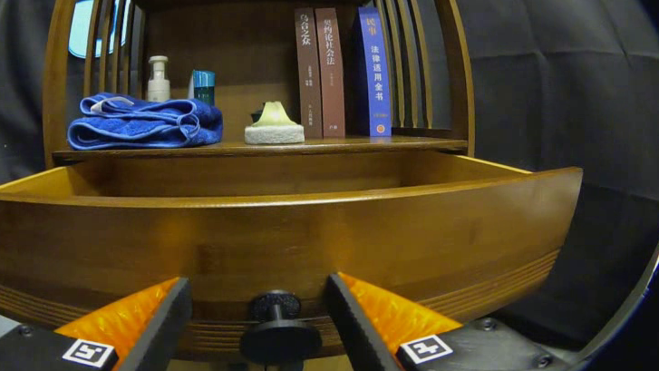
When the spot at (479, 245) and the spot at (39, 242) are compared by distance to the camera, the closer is the spot at (39, 242).
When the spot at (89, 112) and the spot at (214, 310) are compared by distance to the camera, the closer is the spot at (214, 310).
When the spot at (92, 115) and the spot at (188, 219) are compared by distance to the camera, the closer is the spot at (188, 219).
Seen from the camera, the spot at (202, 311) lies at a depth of 6 inches.
